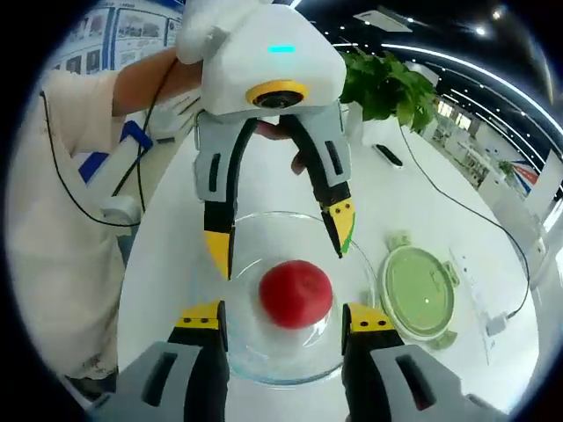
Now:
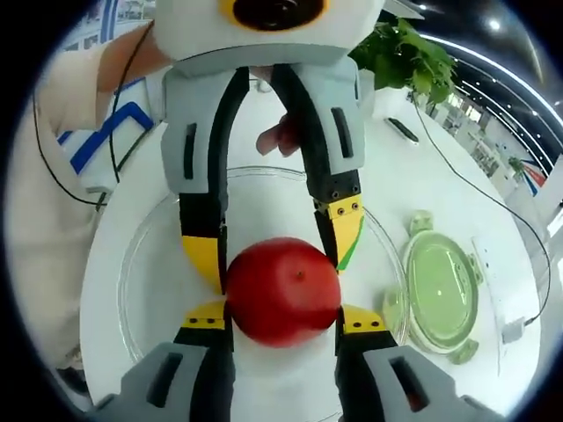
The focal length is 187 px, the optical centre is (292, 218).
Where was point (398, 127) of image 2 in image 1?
[385, 153]
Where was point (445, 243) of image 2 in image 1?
[421, 255]
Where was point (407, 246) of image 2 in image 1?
[386, 259]
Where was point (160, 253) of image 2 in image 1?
[195, 269]
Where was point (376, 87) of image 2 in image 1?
[364, 119]
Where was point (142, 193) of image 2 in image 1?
[170, 220]
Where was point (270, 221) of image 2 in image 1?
[280, 243]
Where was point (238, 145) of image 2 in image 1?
[249, 179]
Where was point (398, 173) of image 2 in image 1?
[382, 198]
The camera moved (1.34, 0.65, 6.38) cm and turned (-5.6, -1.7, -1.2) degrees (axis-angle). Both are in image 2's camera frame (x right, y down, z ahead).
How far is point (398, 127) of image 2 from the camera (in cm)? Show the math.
Match in image 1: (385, 153)
Lens distortion: too large to triangulate
Depth by eye ≈ 40.4 cm
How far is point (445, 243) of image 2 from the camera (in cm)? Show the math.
Match in image 1: (421, 255)
Lens distortion: too large to triangulate
Depth by eye ≈ 19.4 cm
